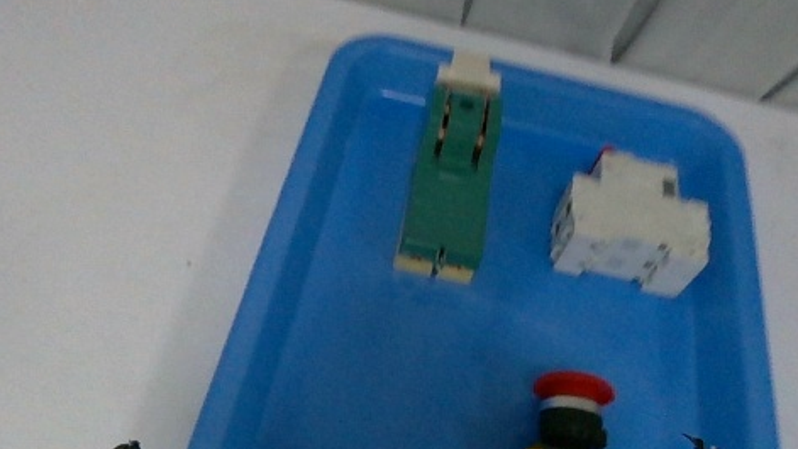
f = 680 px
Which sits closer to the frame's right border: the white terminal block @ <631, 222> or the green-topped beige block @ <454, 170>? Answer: the white terminal block
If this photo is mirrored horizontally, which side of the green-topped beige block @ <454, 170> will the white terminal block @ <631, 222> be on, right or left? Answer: left
